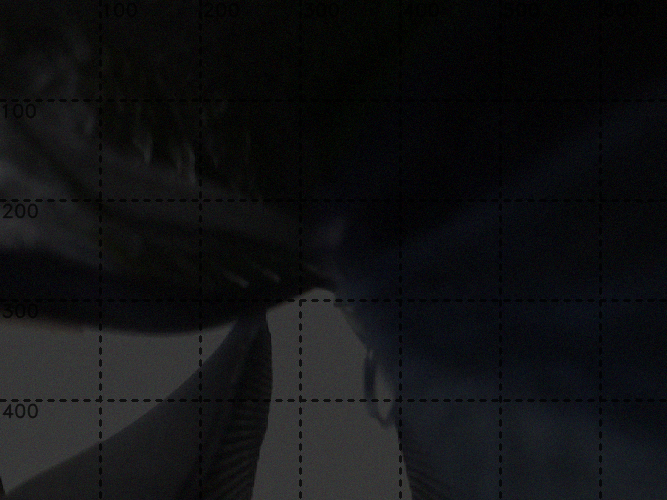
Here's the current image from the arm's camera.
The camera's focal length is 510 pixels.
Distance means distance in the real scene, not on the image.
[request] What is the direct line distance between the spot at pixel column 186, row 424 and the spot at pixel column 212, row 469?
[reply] about 1.2 centimetres
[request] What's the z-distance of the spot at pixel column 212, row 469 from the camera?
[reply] about 6.2 centimetres
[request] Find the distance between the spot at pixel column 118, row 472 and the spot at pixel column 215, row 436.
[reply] about 1.3 centimetres
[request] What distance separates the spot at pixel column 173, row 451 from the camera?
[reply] about 6.6 centimetres
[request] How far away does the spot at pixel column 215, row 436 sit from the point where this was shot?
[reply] about 6.9 centimetres
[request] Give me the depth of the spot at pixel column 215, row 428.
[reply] about 7.2 centimetres
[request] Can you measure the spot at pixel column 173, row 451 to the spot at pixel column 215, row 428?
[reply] about 0.7 centimetres
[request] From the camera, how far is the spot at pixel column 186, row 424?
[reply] about 7.3 centimetres
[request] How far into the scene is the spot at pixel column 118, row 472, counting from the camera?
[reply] about 6.1 centimetres
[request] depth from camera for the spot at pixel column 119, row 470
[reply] about 6.1 centimetres
